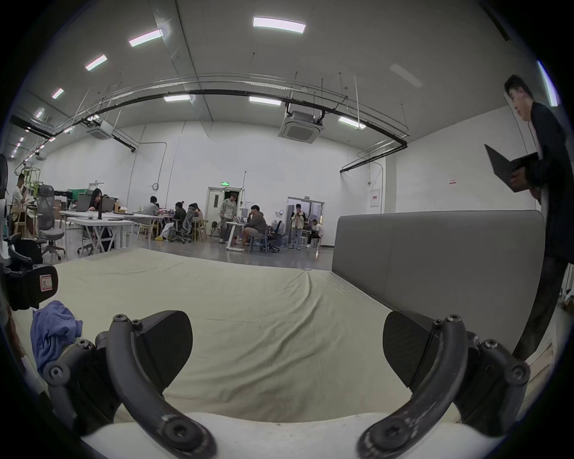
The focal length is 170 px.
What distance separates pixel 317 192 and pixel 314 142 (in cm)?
249.1

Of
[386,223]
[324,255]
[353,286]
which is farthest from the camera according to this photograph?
[324,255]

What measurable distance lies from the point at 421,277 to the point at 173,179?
833.1 centimetres

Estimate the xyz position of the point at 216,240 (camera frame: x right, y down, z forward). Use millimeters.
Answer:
(-2535, 395, 5773)

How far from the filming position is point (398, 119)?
4.598 meters

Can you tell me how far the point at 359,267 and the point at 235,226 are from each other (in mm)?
4004

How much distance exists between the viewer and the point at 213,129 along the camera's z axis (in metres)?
6.480

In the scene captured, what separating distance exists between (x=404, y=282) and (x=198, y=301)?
95.1cm

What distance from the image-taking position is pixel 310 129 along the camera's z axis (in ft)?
12.282

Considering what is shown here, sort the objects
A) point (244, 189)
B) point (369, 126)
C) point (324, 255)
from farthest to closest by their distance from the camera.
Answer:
point (244, 189) → point (324, 255) → point (369, 126)

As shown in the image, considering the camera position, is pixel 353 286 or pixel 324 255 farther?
pixel 324 255

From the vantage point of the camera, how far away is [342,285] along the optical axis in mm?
1101

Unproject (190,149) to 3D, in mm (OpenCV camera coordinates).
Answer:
(-4346, -3611, 6315)

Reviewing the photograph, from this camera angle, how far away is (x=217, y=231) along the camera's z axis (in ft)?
22.352

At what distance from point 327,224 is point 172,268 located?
730.4 cm

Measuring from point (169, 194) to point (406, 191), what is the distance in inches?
412.30

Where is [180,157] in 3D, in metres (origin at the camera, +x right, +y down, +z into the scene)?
(-4.773, -3.272, 6.240)

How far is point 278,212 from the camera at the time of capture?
7.268m

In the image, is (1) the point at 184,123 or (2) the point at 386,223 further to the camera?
(1) the point at 184,123

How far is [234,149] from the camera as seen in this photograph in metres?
6.748

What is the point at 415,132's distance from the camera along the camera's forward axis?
4.893 meters

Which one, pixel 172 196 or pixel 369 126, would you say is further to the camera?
pixel 172 196

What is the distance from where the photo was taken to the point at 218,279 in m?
0.940
